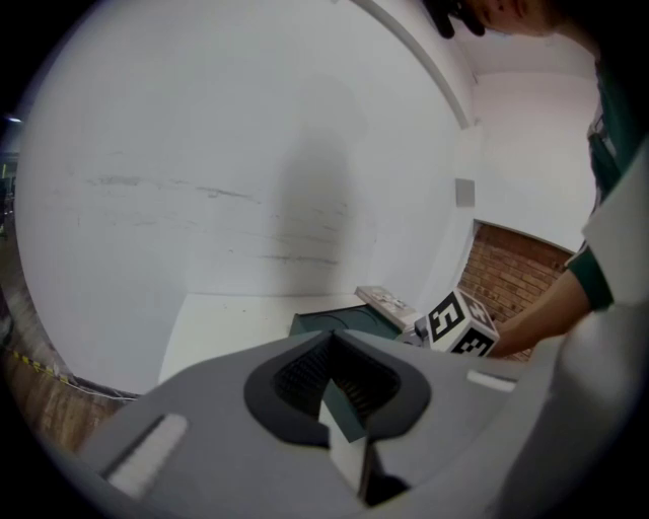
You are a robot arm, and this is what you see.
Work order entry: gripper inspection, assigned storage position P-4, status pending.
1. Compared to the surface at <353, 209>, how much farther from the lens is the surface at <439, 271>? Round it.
52 centimeters
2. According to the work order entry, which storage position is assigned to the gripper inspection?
Storage position P-4
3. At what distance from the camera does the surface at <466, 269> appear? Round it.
101 centimeters
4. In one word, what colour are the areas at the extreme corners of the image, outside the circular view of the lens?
Black
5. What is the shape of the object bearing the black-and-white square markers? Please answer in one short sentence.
The object with the markers is shaped like a cube.
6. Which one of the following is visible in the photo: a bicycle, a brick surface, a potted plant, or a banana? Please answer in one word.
Brick
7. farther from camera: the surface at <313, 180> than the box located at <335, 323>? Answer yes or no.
yes
